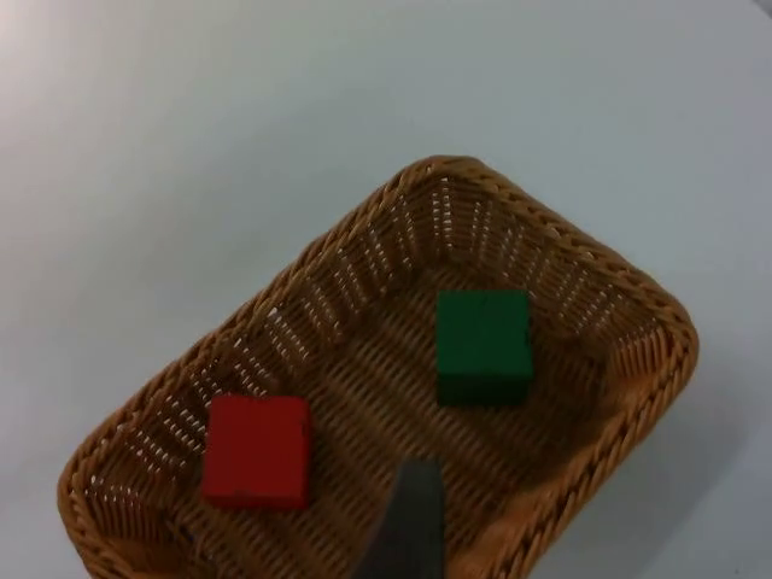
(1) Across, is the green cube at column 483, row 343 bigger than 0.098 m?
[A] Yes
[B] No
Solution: B
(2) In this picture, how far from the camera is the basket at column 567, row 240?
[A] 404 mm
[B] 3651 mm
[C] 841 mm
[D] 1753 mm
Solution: A
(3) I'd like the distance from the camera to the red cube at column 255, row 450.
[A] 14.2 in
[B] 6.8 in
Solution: A
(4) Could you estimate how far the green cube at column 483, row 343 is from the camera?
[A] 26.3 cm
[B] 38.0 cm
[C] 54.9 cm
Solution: B
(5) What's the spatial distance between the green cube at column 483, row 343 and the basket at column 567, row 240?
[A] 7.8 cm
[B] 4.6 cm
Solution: A
